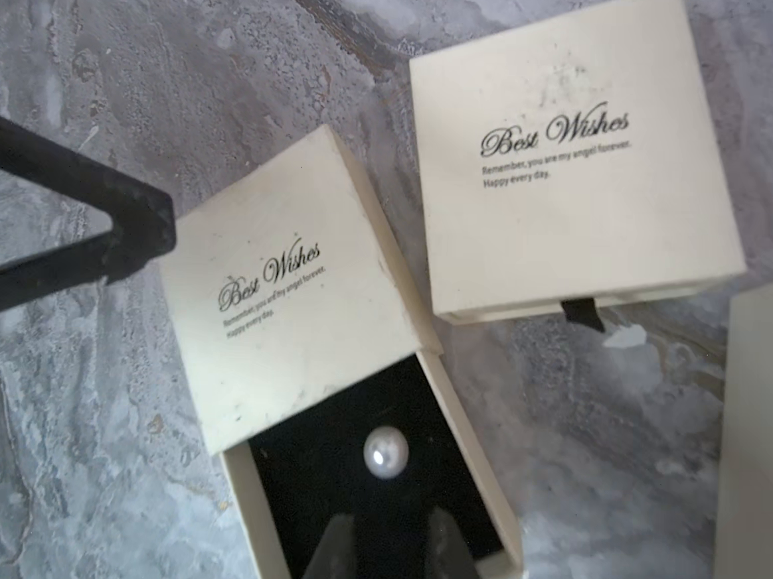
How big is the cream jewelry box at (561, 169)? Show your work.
True span: about 8.0 cm
Edge pixels: (528, 26), (592, 298)
Span in the image = sqrt((592 - 528)^2 + (298 - 26)^2) = 279 px
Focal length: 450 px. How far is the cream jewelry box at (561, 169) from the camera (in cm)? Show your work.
Distance = focal length * true span / span in the image = 450 * 8.0 / 279 = 12.9 cm
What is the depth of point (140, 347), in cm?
20.3
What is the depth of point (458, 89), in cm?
13.9
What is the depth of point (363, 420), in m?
0.149
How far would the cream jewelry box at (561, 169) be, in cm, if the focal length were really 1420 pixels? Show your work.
Distance = focal length * true span / span in the image = 1420 * 8.0 / 279 = 40.7 cm
